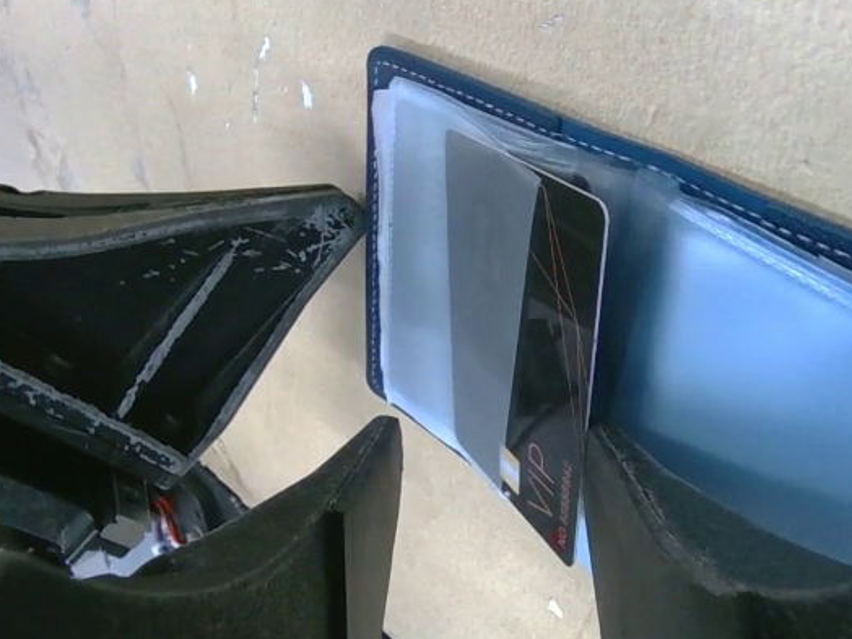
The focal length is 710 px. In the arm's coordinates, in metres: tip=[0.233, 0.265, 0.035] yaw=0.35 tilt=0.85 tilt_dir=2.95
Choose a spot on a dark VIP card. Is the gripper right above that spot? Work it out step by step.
Dark VIP card: at (539, 449)
Going straight down, the gripper lands at: (520, 411)
Error right in the image ≈ 0.006 m
Error up in the image ≈ -0.007 m
Image right, in the arm's axes = (cos(yaw), sin(yaw)) = (cos(0.35), sin(0.35)) = (0.939, 0.343)
Image up, in the arm's axes = (-sin(yaw), cos(yaw)) = (-0.343, 0.939)
Move = error right * image right + error up * image up = 0.006 * (0.939, 0.343) + (-0.007) * (-0.343, 0.939) = (0.008, -0.005) m
Goal = tip + move = (0.233, 0.265) + (0.008, -0.005) = (0.241, 0.260) m
Length of the move = sqrt(0.008^2 + (-0.005)^2) = 0.009 m
Lined up (within 0.02 m)? 0.009 < 0.02, so yes
